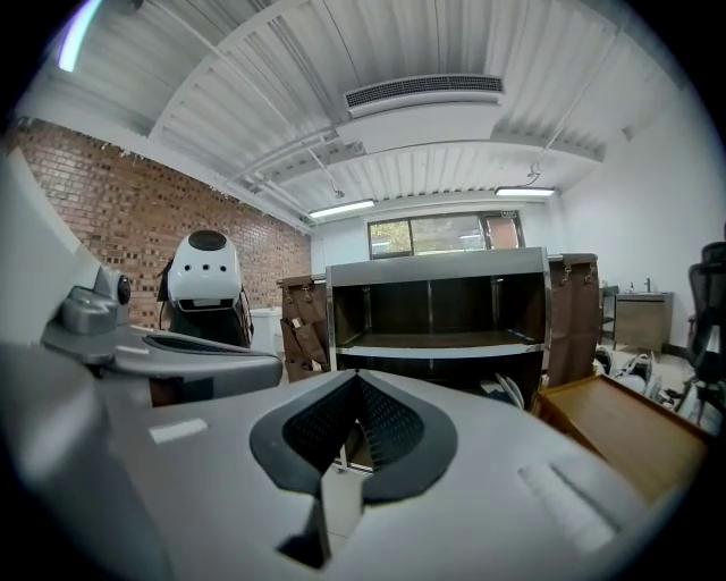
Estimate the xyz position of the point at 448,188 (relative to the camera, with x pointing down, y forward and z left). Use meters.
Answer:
(-1.916, 2.884, -1.728)

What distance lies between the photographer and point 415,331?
821 mm

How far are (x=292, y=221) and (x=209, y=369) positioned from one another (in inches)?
143.43

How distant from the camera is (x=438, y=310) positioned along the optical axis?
88.5 centimetres

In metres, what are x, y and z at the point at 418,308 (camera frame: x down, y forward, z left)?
(0.120, 0.923, -0.320)

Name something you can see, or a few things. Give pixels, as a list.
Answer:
- cart (630, 431)

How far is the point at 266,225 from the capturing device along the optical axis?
104.25 inches

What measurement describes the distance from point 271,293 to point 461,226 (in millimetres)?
3958

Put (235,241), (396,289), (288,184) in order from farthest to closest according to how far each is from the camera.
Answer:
(288,184) → (235,241) → (396,289)

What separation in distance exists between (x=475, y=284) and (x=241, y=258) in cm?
274.3

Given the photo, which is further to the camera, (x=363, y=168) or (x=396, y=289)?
(x=363, y=168)

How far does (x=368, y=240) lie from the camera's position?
3.641 m

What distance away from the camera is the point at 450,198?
2990 mm

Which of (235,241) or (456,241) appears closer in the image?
(235,241)

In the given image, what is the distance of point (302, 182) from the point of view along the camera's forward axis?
8.039 ft

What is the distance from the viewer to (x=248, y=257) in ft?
7.596

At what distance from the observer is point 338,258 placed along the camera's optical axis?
12.326 feet

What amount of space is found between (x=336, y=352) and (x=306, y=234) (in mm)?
3698
